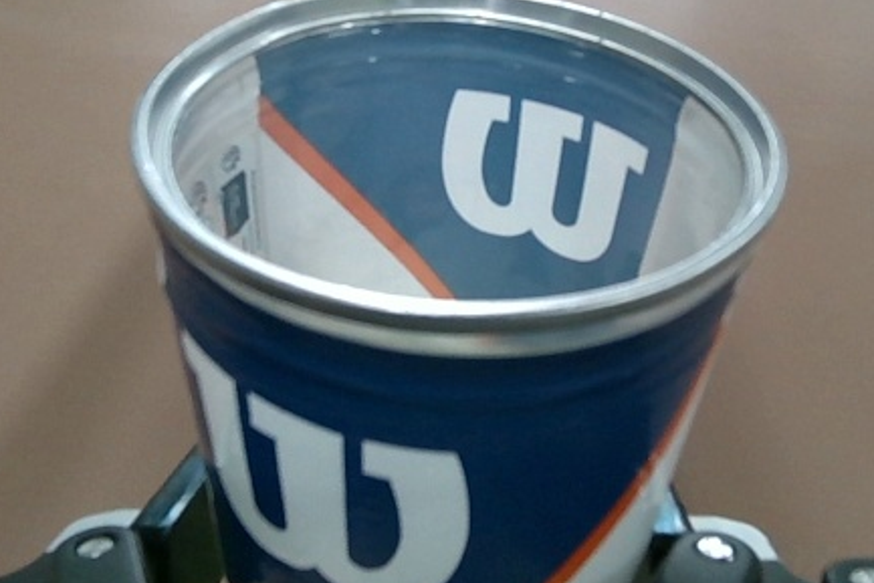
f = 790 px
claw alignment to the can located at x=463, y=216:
Right 8 mm / up 59 mm.
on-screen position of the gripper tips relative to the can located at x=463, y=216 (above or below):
Below.
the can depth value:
152 mm.
